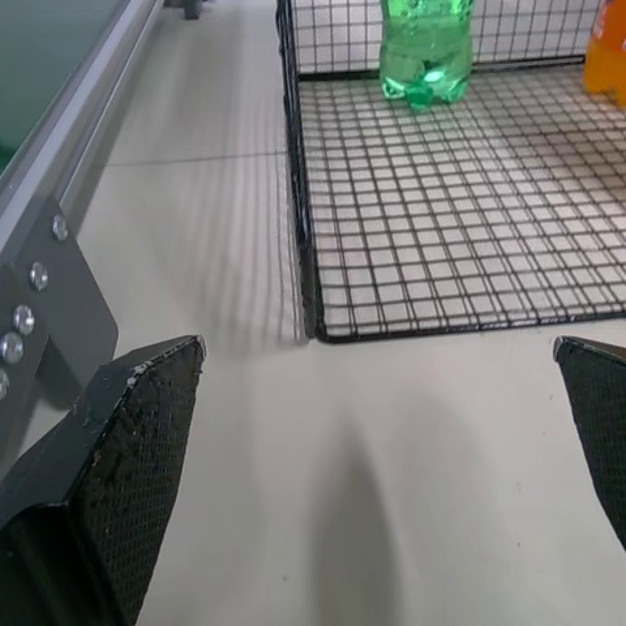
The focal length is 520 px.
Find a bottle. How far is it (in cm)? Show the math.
Position in the image: (428, 46)
Edge pixels: (381, 54), (471, 55)
Apparent size = √((471 - 381)² + (55 - 54)²) = 90 px
Physical size ≈ 5.7 cm
Depth = focal length · physical size / apparent size = 520 · 5.7 / 90 = 32.9 cm
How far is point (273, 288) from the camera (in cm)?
22.6
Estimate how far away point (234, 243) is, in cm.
25.0
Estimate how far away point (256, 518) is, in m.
0.155
